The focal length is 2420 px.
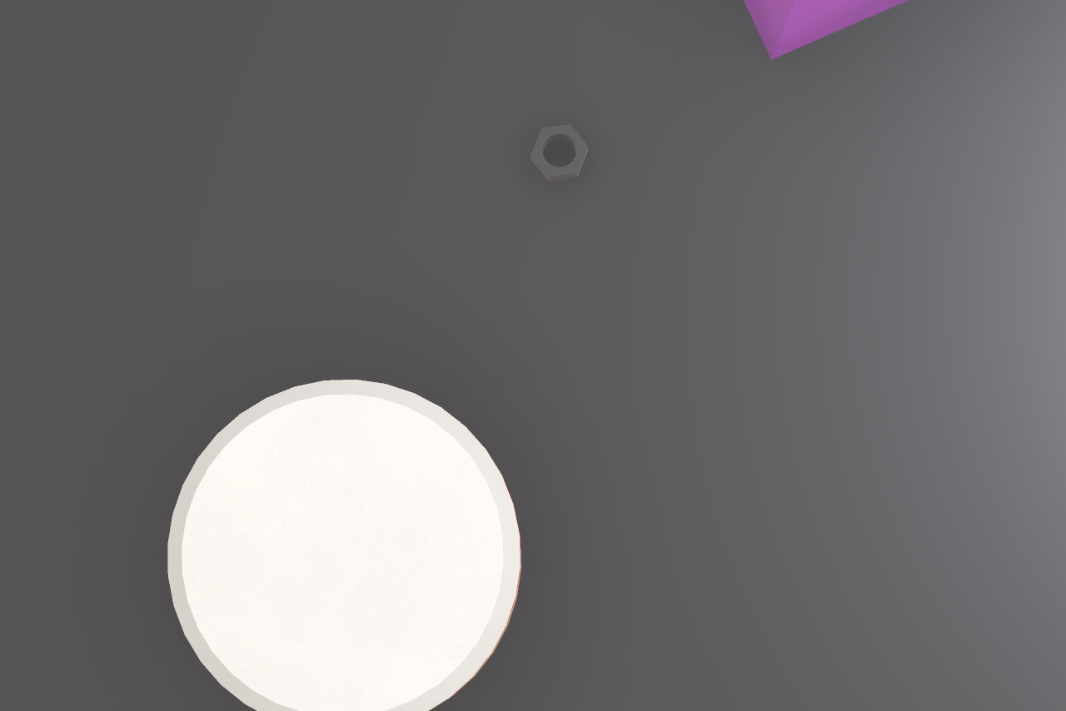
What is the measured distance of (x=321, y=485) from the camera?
58.1cm

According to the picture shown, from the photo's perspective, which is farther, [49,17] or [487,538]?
[49,17]

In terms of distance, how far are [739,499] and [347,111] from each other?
5.59 inches

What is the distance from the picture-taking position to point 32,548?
614 millimetres

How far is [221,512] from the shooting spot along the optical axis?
58.0 centimetres

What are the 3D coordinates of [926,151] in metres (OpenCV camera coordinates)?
(0.102, -0.053, 0.626)

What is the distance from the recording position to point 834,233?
2.045 feet

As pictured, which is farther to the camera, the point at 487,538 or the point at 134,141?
the point at 134,141

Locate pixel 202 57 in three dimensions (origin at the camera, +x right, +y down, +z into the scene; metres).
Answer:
(-0.086, -0.078, 0.629)

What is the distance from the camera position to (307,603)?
577 millimetres

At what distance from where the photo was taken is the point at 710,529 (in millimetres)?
614

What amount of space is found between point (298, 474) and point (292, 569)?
0.89 inches

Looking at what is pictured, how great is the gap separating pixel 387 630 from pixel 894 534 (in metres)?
0.13

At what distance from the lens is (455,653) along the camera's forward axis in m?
0.58

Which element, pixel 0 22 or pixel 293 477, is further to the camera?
pixel 0 22

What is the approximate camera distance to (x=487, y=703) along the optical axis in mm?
609

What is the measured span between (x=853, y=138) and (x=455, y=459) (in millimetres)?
137

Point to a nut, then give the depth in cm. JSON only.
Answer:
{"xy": [565, 135], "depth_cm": 62.0}
